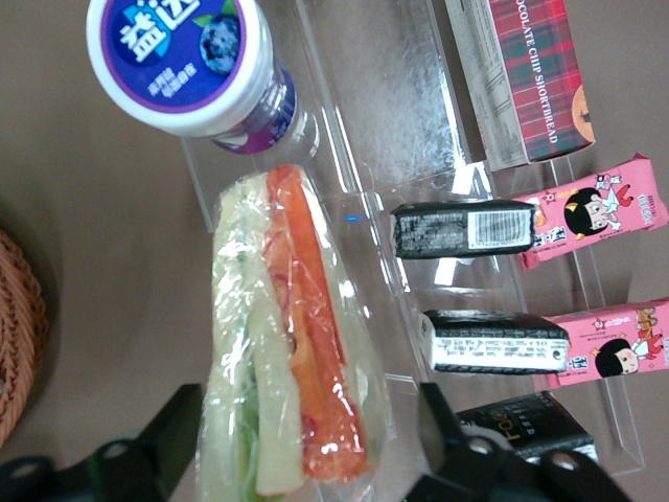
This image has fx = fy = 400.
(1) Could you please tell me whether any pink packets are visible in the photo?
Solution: Yes, there are.
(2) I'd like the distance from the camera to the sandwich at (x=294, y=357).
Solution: About 13.5 cm.
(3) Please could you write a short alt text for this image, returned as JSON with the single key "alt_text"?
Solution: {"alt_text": "Packaged snacks and a jar on and around a clear plastic tray, seen from above a gripper"}
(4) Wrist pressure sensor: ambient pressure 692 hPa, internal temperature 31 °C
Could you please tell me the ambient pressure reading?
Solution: 692 hPa
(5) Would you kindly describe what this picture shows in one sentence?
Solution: A gripper's dark jaws reach toward a plastic-wrapped sandwich-like item, with a jar, a tartan-patterned box and small pink and black packages on and around a clear plastic tray.
